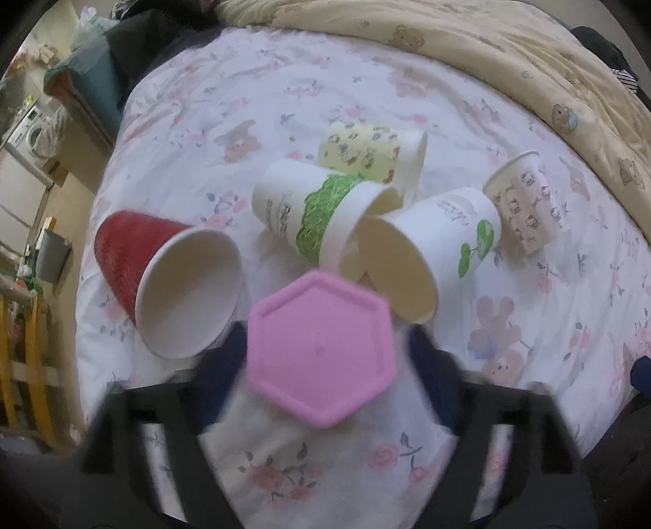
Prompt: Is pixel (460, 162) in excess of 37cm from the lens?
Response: no

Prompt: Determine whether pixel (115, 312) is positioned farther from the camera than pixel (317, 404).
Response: yes

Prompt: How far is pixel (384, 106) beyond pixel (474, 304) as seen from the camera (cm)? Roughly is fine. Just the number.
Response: 9

